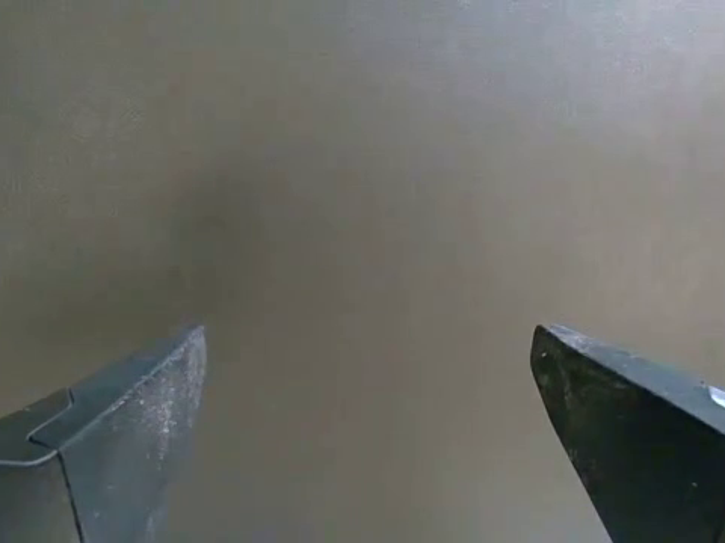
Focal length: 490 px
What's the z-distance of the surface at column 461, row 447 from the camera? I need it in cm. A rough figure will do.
21 cm

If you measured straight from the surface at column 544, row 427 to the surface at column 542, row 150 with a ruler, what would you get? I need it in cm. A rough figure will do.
12 cm

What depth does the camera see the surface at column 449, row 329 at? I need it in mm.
194 mm

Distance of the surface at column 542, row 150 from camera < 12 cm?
No

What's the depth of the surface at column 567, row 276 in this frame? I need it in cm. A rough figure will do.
21 cm

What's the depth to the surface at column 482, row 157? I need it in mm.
184 mm

